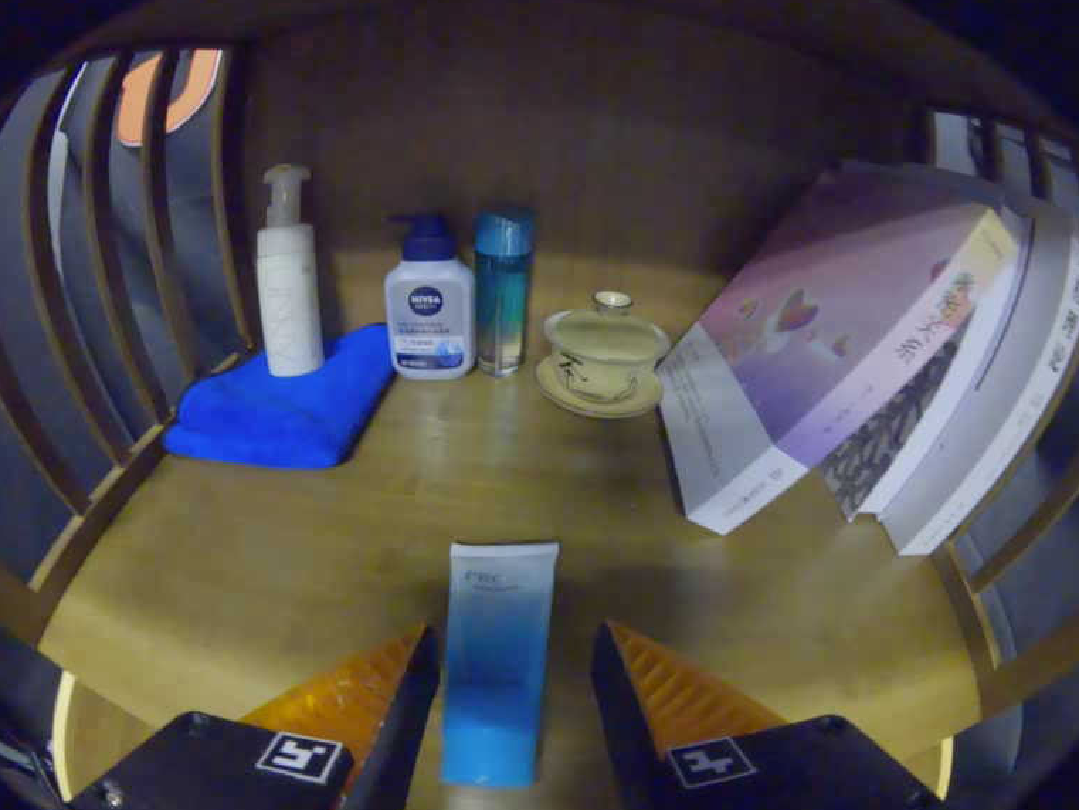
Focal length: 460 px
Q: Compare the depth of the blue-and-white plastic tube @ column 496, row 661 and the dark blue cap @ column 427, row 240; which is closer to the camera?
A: It looks like the blue-and-white plastic tube is nearer.
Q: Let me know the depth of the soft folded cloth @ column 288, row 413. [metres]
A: Close to 0.247m.
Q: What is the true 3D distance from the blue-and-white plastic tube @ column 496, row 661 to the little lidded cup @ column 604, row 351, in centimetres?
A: Somewhere around 19.8cm.
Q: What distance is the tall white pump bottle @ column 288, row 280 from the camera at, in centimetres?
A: Roughly 26.4cm.
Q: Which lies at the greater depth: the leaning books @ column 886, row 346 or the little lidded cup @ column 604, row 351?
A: That would be the little lidded cup.
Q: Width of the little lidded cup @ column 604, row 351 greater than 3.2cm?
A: Yes
